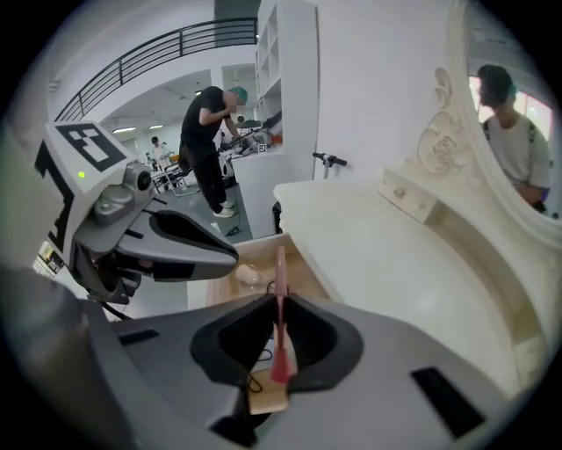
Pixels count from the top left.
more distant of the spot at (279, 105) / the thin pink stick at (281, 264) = The spot at (279, 105).
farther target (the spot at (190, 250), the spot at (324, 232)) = The spot at (324, 232).
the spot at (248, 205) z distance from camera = 1041 mm.
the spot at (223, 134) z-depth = 2104 mm.
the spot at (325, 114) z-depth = 669 mm.
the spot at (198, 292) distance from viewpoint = 188 mm.
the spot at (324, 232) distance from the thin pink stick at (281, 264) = 137 mm.
